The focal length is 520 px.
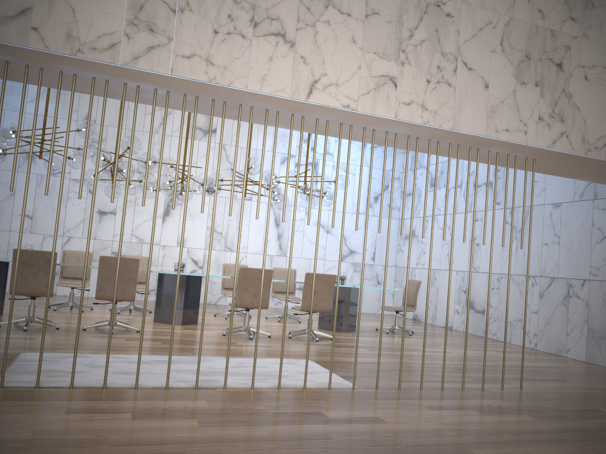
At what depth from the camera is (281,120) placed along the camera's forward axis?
5.18 m

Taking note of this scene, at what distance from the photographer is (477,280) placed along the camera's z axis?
34.7 feet

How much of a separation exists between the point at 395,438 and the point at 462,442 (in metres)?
0.47

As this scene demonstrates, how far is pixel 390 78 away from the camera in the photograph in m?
4.77

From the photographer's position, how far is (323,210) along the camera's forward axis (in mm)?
13117

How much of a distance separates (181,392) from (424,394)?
222 cm

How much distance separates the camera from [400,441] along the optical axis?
3477 mm

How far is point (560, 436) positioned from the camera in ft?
12.8

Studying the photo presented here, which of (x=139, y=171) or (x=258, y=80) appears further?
(x=139, y=171)

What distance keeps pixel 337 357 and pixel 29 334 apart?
12.1ft

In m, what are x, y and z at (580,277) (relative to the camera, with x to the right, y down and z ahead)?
(4.36, 0.79, 8.23)

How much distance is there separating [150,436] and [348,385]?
7.34 feet

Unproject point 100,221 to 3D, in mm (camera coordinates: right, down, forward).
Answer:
(-4385, -109, 11387)

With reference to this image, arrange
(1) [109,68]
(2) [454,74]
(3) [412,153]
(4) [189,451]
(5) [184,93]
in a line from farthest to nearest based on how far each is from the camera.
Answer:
1. (3) [412,153]
2. (2) [454,74]
3. (5) [184,93]
4. (1) [109,68]
5. (4) [189,451]

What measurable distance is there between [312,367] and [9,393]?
2877 mm

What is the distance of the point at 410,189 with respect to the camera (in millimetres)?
13446

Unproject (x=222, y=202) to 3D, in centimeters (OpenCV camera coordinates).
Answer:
(-188, -58, 1229)

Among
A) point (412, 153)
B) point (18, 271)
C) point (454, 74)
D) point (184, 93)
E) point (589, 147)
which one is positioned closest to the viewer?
point (184, 93)

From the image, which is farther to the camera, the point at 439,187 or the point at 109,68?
the point at 439,187

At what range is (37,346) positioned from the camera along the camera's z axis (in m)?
5.57

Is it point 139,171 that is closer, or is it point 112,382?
point 112,382

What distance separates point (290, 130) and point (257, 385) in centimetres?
229

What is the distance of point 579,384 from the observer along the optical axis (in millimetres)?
6084
